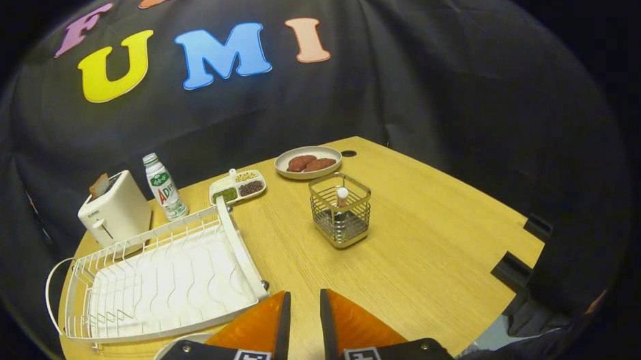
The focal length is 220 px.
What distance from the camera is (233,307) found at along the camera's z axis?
235mm

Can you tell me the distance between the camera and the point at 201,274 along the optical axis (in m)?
0.291

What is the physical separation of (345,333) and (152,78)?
3.037 feet

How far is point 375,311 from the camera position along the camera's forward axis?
0.212m

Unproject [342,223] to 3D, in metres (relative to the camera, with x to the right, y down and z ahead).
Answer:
(0.033, 0.075, 0.328)

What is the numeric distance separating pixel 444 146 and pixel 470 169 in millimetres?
164

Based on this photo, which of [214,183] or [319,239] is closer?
[319,239]

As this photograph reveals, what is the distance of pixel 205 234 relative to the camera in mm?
383

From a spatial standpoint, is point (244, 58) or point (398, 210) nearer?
point (398, 210)

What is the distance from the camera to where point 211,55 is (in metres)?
0.643

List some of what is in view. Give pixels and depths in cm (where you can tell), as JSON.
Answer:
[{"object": "plastic bottle", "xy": [163, 187], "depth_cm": 40.4}, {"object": "white wire dish rack", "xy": [163, 286]}, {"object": "square wire basket", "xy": [340, 211]}, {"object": "white toaster", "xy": [115, 214], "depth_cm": 29.7}, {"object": "wooden table", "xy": [444, 258], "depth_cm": 27.0}]

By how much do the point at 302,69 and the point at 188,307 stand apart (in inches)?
38.88

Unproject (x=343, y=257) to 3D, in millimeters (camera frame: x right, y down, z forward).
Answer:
(35, 130, 310)

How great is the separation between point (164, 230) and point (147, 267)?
0.100m

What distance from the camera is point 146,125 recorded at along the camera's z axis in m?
0.596

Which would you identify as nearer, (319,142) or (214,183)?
(214,183)

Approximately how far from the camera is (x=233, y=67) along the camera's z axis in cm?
70.9

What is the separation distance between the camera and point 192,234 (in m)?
0.386
